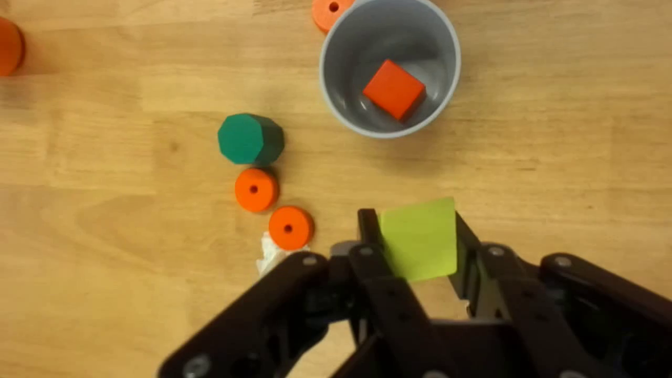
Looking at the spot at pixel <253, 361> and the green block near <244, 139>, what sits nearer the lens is the spot at pixel <253, 361>.
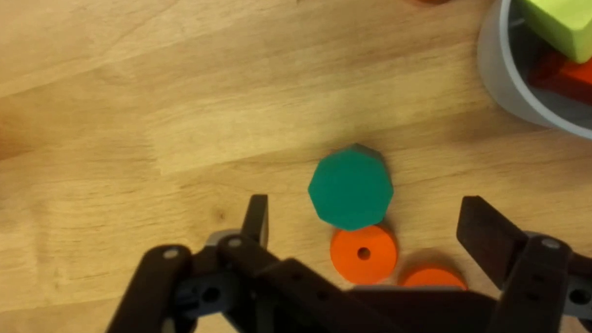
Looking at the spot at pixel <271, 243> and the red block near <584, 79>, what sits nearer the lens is the red block near <584, 79>.
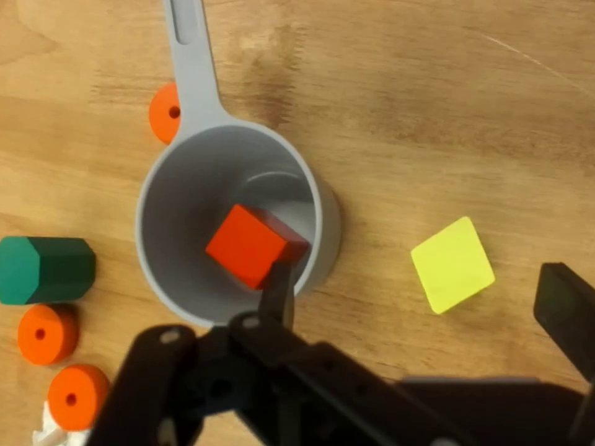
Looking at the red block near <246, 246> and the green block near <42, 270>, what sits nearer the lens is the red block.
